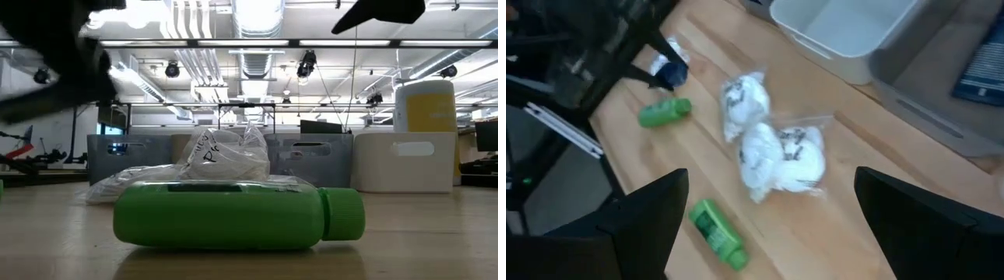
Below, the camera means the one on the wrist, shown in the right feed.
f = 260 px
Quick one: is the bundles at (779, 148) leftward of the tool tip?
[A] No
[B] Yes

A

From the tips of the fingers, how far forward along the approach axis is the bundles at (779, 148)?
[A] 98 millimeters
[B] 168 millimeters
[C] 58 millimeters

B

